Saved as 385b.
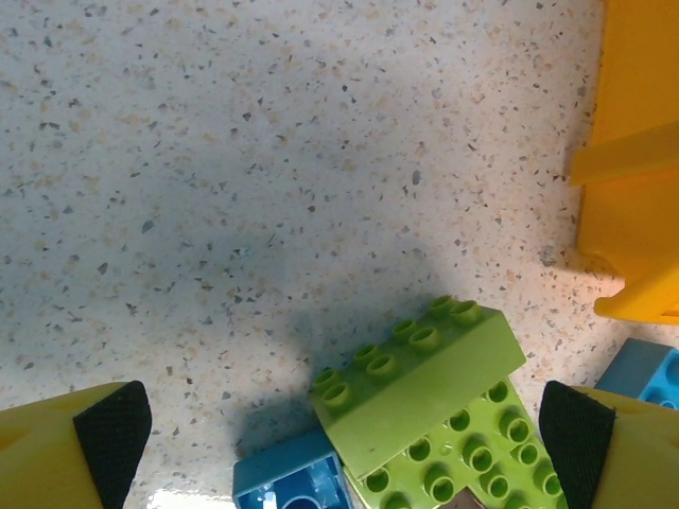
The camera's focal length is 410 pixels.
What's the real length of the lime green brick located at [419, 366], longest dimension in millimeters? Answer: 63 millimeters.
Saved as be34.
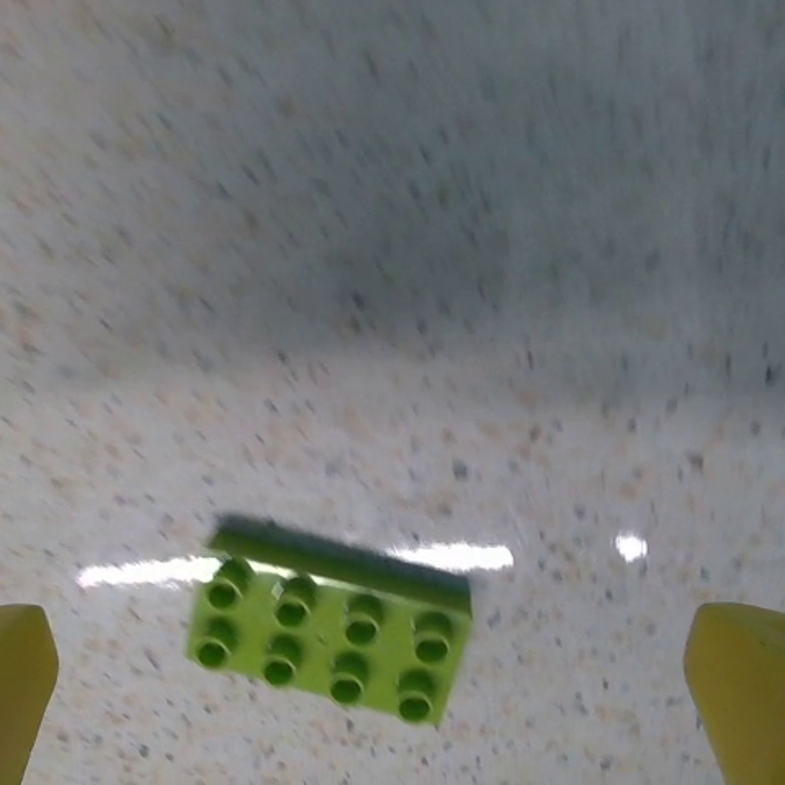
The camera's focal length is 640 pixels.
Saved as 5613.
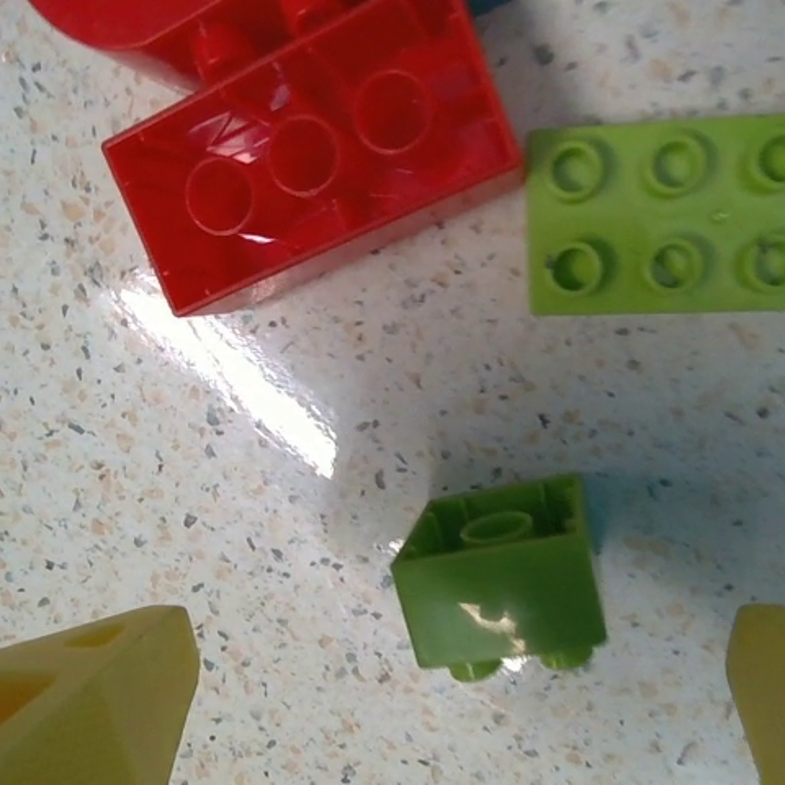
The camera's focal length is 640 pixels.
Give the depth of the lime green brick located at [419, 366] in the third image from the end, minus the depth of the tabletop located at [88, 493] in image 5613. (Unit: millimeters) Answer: -25 millimeters.
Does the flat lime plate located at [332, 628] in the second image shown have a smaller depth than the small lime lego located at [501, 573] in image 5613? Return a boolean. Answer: False
